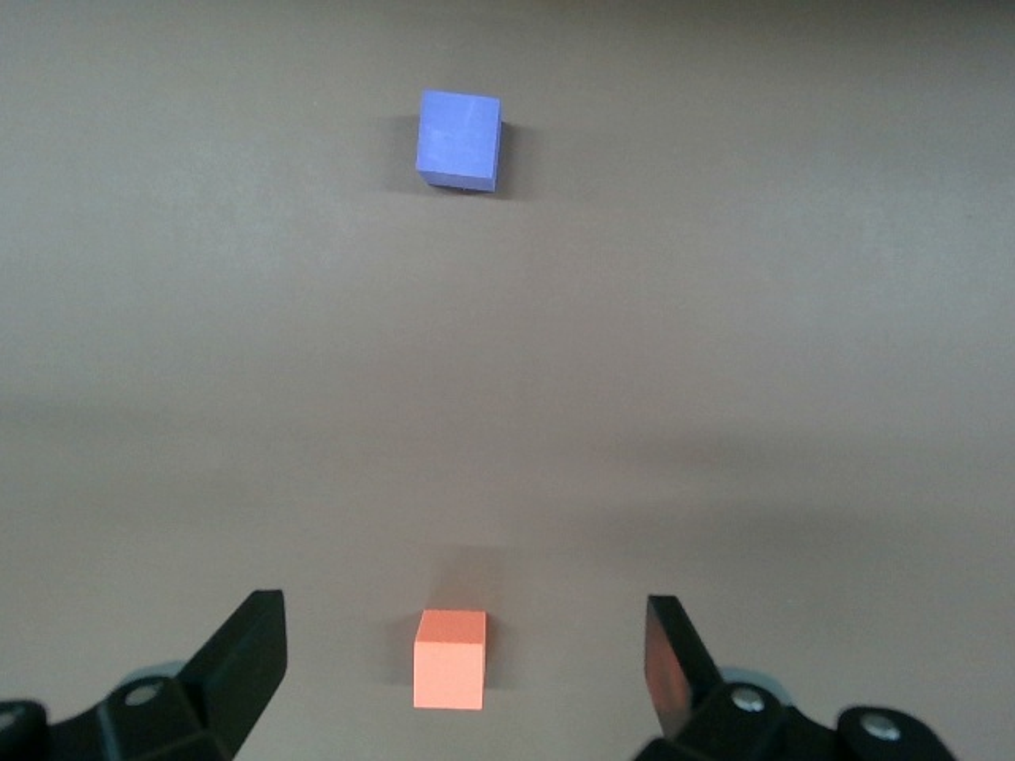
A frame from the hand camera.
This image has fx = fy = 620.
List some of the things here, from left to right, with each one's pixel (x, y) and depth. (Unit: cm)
orange cube: [449, 646]; 53.3 cm
blue cube: [459, 133]; 46.6 cm

